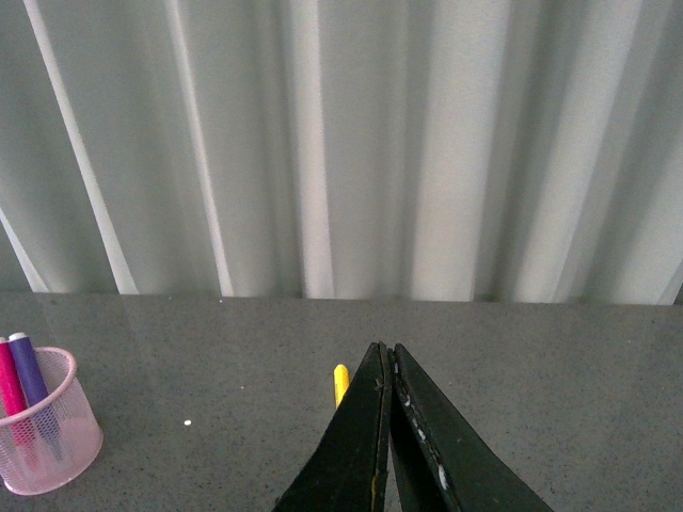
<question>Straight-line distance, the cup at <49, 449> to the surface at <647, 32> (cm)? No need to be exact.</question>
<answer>Roughly 71 centimeters in a straight line.</answer>
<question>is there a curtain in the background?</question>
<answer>yes, there is</answer>
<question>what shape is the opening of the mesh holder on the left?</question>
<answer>round</answer>
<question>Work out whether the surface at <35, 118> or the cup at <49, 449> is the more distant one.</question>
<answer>The farther one is the surface at <35, 118>.</answer>
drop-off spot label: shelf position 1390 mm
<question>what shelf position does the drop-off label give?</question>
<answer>the label gives a shelf position of 1390 mm.</answer>
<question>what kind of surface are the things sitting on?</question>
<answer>a flat dark grey surface</answer>
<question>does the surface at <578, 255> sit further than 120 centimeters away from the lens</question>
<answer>nope</answer>
